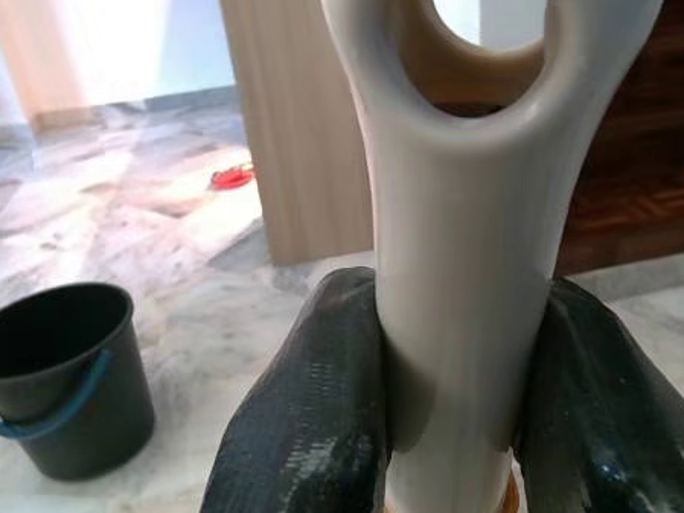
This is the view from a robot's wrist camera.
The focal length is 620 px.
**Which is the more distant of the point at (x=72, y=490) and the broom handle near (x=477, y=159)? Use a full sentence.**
In terms of distance to the camera, between the point at (x=72, y=490) and the broom handle near (x=477, y=159) the larger belongs to the point at (x=72, y=490).

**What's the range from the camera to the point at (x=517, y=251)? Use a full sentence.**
The camera is separated from the point at (x=517, y=251) by 0.064 metres.

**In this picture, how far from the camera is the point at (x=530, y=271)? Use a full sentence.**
The image puts the point at (x=530, y=271) at a depth of 0.067 metres.

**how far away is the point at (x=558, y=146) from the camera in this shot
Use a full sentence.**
Along the camera's viewing axis, the point at (x=558, y=146) is 0.058 metres out.

